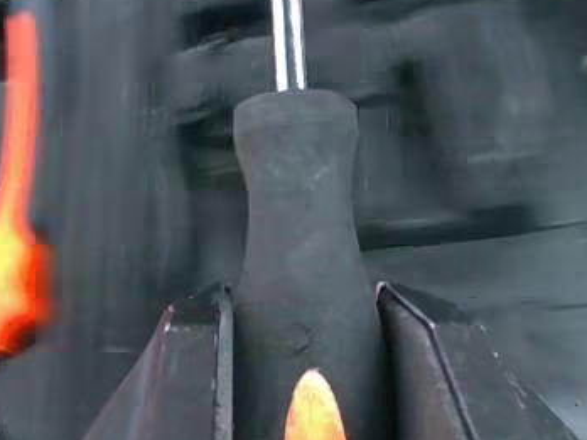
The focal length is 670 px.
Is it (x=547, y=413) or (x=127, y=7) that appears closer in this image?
(x=547, y=413)

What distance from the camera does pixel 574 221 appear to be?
0.15m

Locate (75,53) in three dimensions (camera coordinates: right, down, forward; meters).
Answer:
(-0.055, -0.042, 0.167)

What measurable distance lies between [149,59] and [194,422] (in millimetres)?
123

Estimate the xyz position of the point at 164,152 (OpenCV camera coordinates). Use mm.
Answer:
(-31, -16, 157)

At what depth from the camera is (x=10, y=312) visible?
0.14m

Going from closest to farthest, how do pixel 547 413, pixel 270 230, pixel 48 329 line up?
pixel 547 413 < pixel 270 230 < pixel 48 329

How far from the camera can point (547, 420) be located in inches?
2.54

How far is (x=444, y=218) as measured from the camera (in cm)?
14.4

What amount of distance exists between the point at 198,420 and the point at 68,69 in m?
0.13

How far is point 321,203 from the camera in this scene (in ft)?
0.30

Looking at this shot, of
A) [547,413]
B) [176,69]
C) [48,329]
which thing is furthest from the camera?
[176,69]

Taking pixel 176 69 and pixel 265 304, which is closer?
pixel 265 304

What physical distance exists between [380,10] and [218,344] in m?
0.12

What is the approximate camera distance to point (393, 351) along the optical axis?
8.4cm

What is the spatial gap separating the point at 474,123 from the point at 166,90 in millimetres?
73

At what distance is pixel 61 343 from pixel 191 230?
0.122ft

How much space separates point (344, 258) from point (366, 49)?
86 mm

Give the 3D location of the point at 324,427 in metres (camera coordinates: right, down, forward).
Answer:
(0.004, 0.024, 0.075)

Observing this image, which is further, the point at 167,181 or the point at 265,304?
the point at 167,181

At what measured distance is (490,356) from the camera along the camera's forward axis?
73 millimetres

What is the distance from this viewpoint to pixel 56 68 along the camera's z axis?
165 millimetres

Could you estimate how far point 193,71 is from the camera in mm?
166
